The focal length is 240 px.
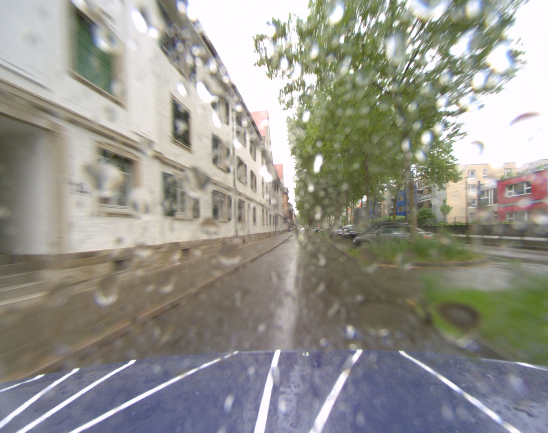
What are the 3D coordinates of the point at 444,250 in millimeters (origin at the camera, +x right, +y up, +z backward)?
(6385, -1263, -8862)

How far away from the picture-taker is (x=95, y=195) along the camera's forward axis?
230 inches

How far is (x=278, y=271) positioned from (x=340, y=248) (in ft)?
26.4

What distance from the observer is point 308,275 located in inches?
320

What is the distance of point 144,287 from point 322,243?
59.0 feet

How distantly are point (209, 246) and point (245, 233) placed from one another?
658 cm

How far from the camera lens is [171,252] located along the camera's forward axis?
8707mm

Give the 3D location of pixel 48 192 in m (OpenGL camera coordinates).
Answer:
(-4.50, 0.46, -4.94)

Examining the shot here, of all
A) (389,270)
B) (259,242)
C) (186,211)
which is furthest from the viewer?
(259,242)

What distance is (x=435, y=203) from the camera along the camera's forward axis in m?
46.8

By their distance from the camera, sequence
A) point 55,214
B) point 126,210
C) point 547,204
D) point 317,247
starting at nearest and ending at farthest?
point 55,214 → point 126,210 → point 317,247 → point 547,204

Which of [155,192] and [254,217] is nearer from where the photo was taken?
[155,192]

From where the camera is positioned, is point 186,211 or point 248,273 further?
point 186,211

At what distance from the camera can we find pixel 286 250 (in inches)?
636

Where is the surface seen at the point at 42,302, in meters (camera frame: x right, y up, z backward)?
(-4.46, -1.66, -4.67)

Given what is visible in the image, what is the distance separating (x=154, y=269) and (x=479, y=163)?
58593 mm

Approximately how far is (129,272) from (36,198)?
8.79 feet

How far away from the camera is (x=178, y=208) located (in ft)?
32.0

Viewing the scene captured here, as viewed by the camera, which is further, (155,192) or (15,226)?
(155,192)

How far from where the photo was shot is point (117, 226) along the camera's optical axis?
6449 mm

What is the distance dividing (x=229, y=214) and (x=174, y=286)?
8.50m

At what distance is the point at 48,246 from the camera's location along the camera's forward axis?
16.1 ft

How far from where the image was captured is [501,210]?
107ft
